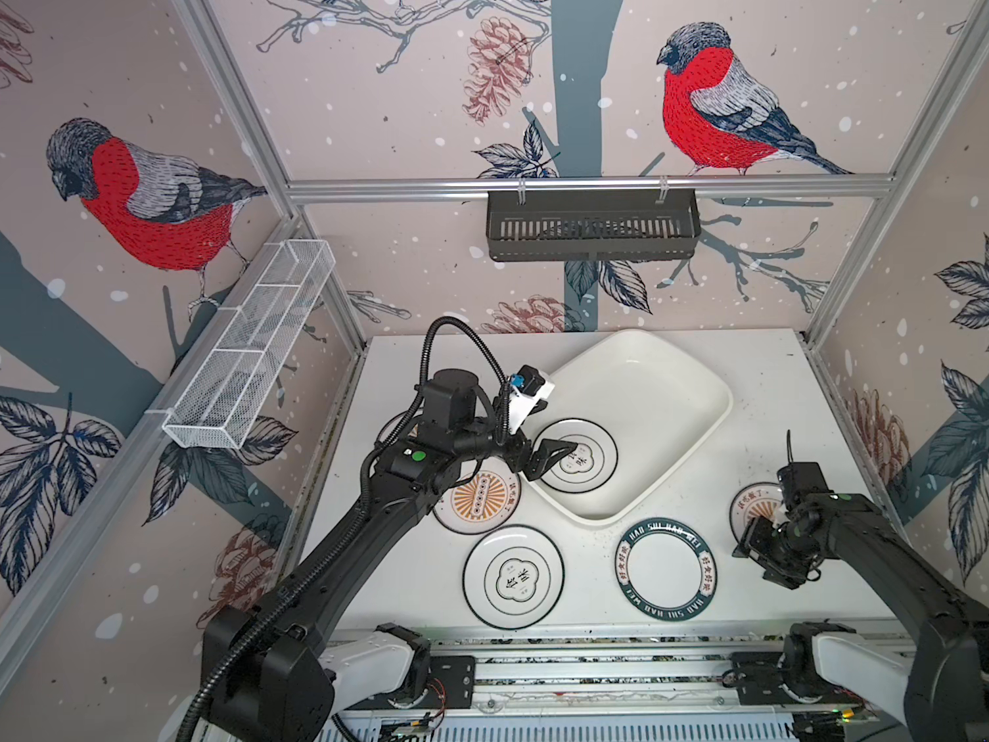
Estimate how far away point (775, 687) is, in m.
0.737
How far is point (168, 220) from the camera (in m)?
0.709
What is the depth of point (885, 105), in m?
0.851
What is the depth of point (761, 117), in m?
0.876
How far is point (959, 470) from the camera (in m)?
0.804
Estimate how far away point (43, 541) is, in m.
0.527
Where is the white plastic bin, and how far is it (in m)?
(662, 409), 1.094 m
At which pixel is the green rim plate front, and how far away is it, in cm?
(666, 568), 86.1 cm
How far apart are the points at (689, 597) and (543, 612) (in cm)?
25.2
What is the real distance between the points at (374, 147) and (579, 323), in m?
0.609
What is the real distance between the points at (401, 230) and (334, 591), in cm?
80.8
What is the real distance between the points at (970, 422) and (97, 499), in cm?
122.9
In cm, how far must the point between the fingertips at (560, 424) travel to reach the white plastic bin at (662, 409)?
41.8
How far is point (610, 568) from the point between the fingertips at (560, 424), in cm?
30.6
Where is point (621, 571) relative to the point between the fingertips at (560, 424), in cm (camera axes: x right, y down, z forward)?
10.9, 27.1, 10.3
